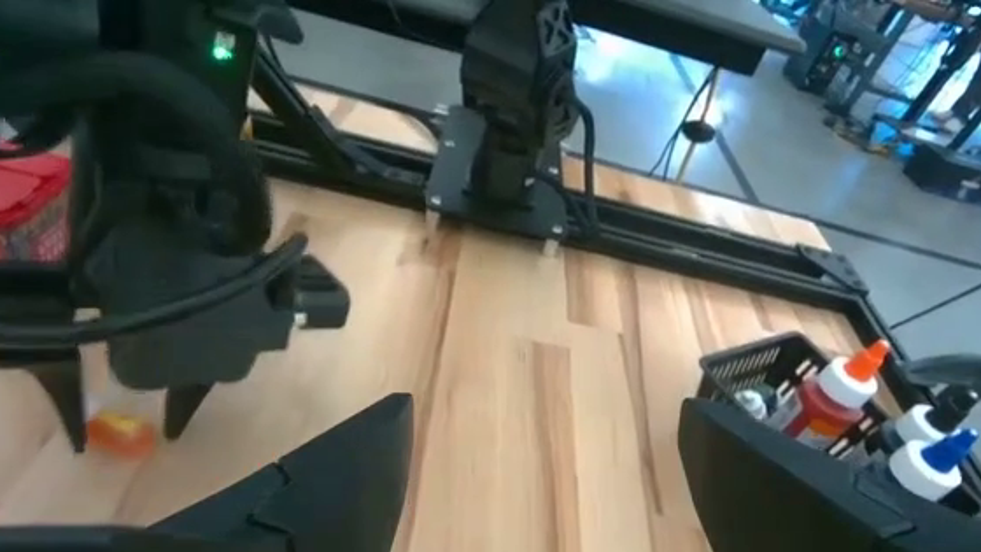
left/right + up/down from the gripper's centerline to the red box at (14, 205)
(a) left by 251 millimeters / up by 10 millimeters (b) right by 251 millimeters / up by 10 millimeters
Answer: (a)
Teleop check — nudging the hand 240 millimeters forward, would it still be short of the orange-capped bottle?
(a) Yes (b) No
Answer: (b)
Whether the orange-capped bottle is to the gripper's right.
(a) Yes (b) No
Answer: (a)
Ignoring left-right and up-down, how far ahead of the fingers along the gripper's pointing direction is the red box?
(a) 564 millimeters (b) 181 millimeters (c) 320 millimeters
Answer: (b)
